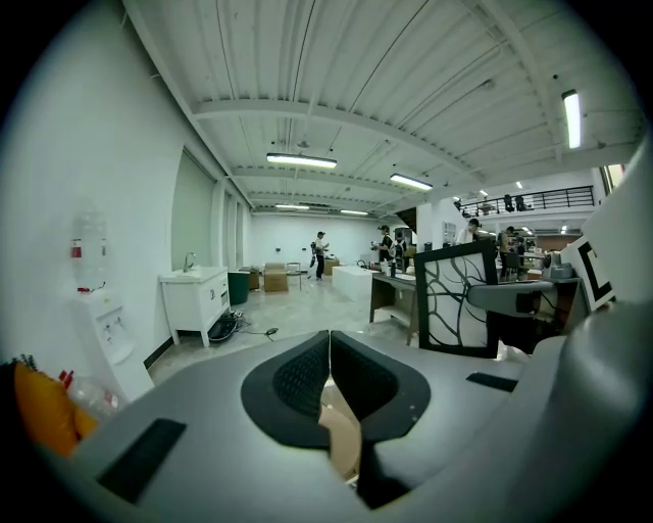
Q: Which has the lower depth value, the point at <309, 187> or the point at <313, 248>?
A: The point at <309, 187> is the nearer one.
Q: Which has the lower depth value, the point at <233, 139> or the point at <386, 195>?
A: The point at <233, 139> is the nearer one.
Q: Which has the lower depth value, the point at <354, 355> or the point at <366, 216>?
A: The point at <354, 355> is the nearer one.
